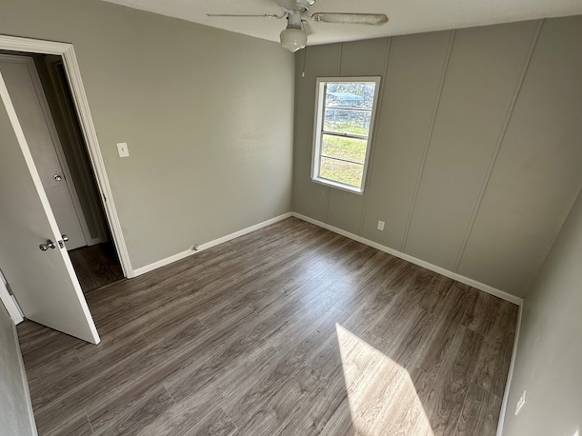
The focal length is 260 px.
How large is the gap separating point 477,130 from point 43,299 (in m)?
3.95

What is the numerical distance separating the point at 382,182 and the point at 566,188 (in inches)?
62.1

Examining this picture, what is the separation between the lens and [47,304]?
2.03 meters

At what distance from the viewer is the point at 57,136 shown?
9.73ft

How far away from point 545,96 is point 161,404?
3.60 meters

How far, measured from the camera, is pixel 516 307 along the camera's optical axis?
255cm

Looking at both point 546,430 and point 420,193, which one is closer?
point 546,430

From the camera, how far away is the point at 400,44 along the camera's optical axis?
8.87 feet

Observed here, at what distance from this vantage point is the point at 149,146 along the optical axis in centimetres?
258

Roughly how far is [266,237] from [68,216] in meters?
2.44

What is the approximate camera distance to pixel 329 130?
3.63 metres

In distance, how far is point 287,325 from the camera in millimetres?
2291

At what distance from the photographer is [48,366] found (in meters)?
1.86

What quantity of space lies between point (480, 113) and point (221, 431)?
3.20 meters

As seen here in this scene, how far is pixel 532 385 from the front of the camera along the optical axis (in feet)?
4.37

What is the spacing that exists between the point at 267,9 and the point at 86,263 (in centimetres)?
321

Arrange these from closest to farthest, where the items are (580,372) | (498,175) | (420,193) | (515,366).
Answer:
1. (580,372)
2. (515,366)
3. (498,175)
4. (420,193)

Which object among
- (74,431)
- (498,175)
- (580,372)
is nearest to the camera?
(580,372)

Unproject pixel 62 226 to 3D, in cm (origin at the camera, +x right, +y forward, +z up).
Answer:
(-276, 318, -10)

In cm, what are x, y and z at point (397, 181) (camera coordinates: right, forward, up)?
(126, 311, 43)

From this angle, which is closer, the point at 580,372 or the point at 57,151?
the point at 580,372

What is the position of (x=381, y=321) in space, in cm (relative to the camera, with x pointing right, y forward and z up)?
(82, 236, -93)

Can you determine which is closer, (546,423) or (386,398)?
(546,423)
